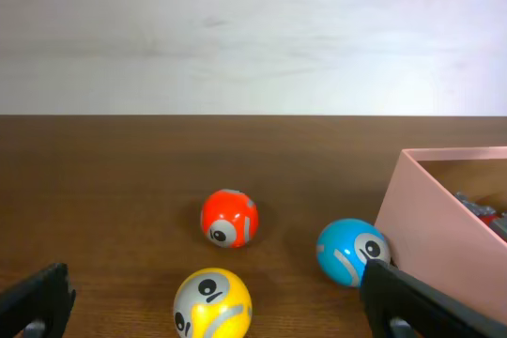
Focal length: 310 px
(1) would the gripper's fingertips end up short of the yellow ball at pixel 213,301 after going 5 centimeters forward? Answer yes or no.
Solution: yes
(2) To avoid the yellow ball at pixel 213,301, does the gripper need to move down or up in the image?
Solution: up
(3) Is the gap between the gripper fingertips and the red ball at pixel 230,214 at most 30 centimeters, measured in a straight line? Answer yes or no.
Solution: yes
